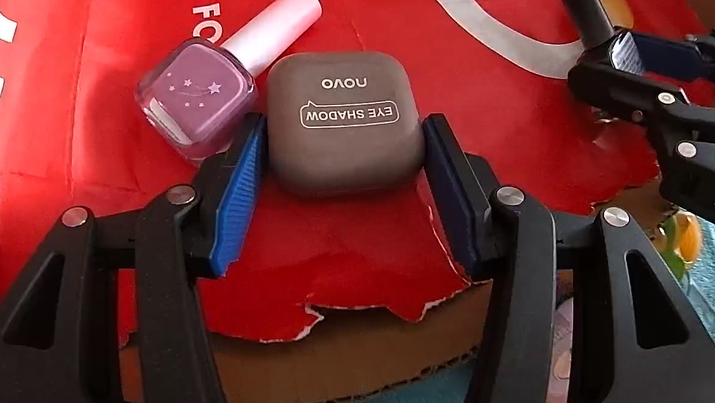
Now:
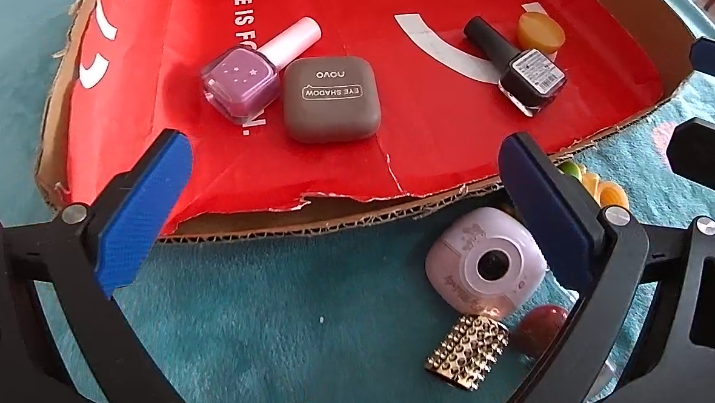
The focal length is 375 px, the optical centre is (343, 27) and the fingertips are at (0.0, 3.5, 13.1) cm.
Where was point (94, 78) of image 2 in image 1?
out of view
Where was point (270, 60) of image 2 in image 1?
[242, 64]
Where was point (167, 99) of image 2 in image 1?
[90, 127]
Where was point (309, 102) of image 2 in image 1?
[312, 132]
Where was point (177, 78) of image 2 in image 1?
[105, 90]
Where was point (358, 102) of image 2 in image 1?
[391, 131]
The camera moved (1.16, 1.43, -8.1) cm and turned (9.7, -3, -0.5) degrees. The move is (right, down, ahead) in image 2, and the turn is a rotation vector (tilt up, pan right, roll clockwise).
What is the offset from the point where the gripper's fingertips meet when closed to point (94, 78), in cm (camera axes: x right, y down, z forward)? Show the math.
Same point in image 1: out of view, so can't triangulate
Depth ≈ 15.8 cm
Right of the camera ≈ -12.6 cm
Down from the camera ≈ 2.6 cm
Offset = (right, down, depth) − fingertips = (-12.6, 2.6, 15.8) − (0.0, 3.5, 13.1) = (-12.6, -0.9, 2.7) cm
Between the fingers? no
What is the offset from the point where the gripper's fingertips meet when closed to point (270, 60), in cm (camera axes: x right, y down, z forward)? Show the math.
Same point in image 1: (242, 64)
Lens distortion: small
With the camera's turn undone = (242, 64) rotated by (-9.7, 3, 0.5) degrees = (259, 128)
Disparity in y = 128 − 60 = 68 px
Pixels from centre = 128 − 27 = 101 px
Depth = (focal length × move down − pixels from centre × move ahead) / disparity = (375 × 1.43 − 101 × (-8.1)) / 68 = (536.25 − (-818.1)) / 68 = 1354.35 / 68 = 19.9 cm
Right of the camera = (x − centre x) × depth / focal length = (270 − 343) × 19.9 / 375 = -3.9 cm
Down from the camera = (y − centre y) × depth / focal length = (60 − 27) × 19.9 / 375 = 1.8 cm
Offset = (right, down, depth) − fingertips = (-3.9, 1.8, 19.9) − (0.0, 3.5, 13.1) = (-3.9, -1.7, 6.8) cm
Between the fingers? no
